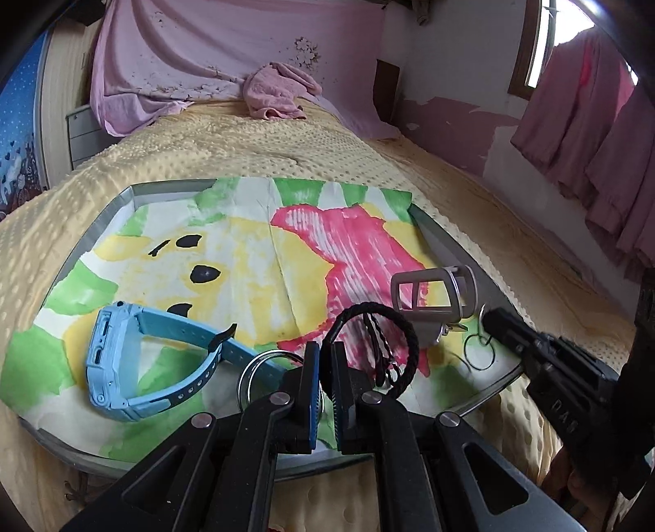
the depth at the point at (246, 139)? [cm]
50.1
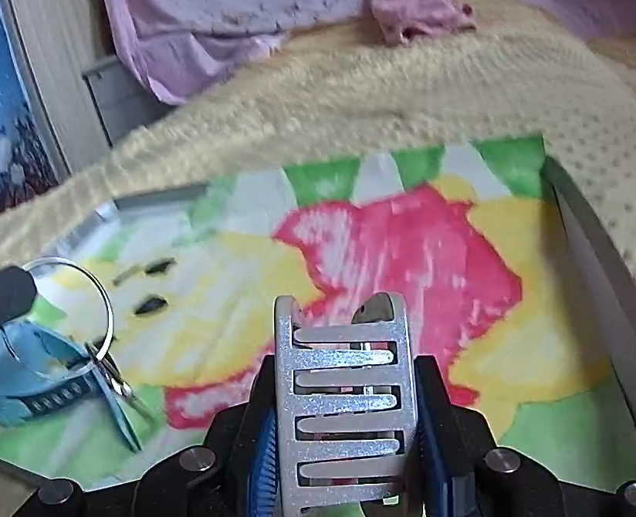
the depth at the point at (61, 494)? [cm]
6.7
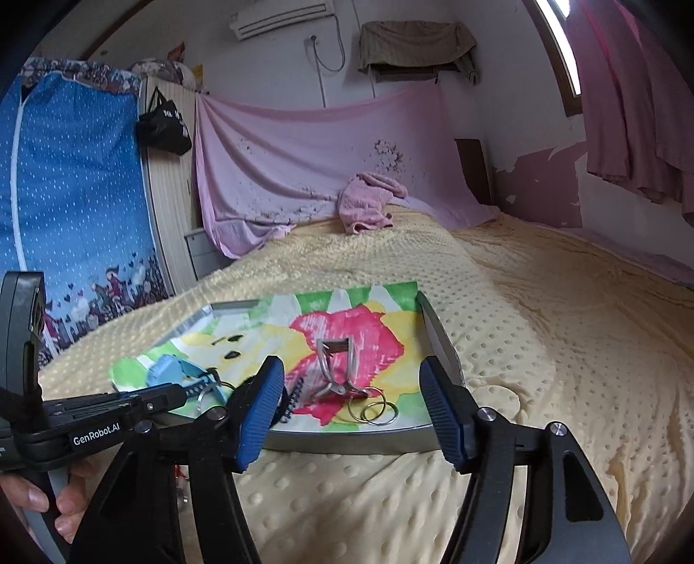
the depth at the point at (150, 339)? [cm]
35.3
